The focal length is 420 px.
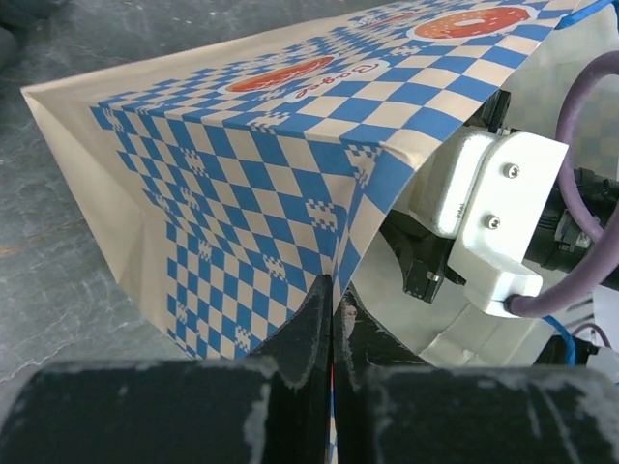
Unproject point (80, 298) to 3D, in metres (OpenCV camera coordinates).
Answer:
(-0.178, 0.052, 0.337)

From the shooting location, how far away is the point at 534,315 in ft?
0.431

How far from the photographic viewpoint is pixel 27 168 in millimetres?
322

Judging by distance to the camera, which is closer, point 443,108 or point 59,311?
point 443,108

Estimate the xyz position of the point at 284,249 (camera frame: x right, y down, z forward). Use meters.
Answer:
(-0.009, 0.007, 0.163)

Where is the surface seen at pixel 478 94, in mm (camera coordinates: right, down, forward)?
(47, -39, 114)

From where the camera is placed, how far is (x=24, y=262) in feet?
1.049

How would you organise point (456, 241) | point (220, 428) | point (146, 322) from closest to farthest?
point (220, 428)
point (456, 241)
point (146, 322)

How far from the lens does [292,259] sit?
0.162 m

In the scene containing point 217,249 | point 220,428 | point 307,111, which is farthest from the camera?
point 217,249

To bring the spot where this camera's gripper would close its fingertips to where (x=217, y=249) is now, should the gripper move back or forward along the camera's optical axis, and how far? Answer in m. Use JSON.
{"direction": "forward", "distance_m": 0.055}

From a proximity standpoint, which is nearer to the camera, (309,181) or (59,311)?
(309,181)

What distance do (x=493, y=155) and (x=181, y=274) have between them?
0.568 feet

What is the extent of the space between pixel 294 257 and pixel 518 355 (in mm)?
519

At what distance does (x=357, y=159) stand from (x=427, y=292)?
0.419 feet

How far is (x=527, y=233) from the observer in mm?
154

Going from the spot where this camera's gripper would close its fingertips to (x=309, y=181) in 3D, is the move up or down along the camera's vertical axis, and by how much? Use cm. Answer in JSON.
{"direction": "up", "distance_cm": 3.5}

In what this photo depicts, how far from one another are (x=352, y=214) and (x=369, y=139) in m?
0.023

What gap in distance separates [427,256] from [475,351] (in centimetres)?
39.6

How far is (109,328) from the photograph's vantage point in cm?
34.7

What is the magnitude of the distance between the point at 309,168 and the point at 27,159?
28.8cm

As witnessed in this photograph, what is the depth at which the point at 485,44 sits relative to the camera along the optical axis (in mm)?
142

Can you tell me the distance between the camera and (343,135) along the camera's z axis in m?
0.112

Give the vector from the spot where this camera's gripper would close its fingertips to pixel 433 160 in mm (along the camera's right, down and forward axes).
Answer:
(42, -48, 16)

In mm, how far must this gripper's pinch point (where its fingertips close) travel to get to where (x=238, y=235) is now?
54

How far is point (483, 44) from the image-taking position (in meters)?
0.142
